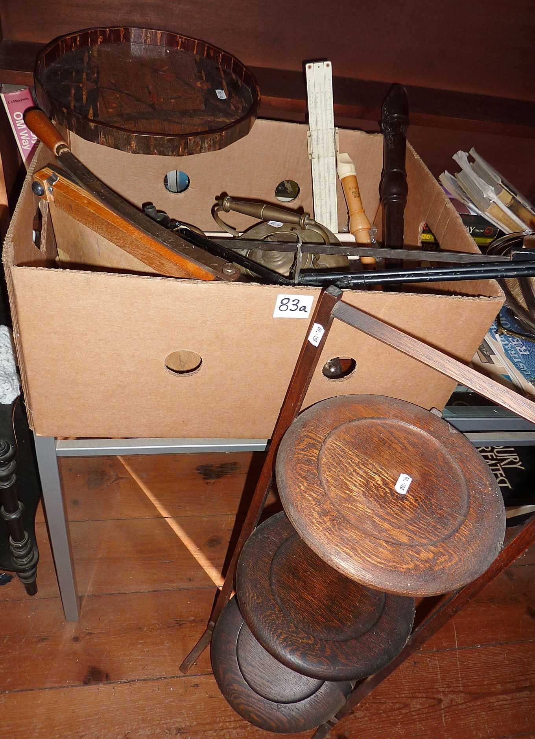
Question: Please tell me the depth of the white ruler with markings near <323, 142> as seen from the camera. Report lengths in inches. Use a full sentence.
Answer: The white ruler with markings near <323, 142> sits 40.3 inches from the camera.

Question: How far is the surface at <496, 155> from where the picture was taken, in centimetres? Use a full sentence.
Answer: The camera sees the surface at <496, 155> at a depth of 129.9 centimetres.

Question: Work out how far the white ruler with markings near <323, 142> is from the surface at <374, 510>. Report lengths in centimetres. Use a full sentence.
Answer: The Euclidean distance from the white ruler with markings near <323, 142> to the surface at <374, 510> measures 57.4 centimetres.

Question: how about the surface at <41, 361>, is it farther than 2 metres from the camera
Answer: Nope

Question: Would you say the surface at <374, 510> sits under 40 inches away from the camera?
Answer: Yep

